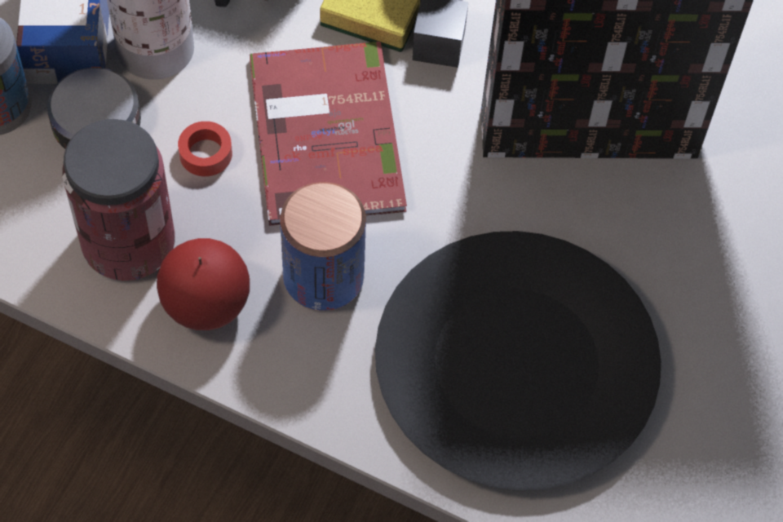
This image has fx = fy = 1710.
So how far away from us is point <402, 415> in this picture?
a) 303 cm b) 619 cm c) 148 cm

c)

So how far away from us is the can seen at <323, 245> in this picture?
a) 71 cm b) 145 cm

b)

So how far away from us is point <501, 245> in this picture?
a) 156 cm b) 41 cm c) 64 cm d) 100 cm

a)

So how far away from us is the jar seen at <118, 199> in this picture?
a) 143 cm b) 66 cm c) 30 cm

a)

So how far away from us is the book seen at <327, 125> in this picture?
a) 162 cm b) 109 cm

a)

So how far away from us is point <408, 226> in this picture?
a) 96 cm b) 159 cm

b)

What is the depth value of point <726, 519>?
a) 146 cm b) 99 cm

a)

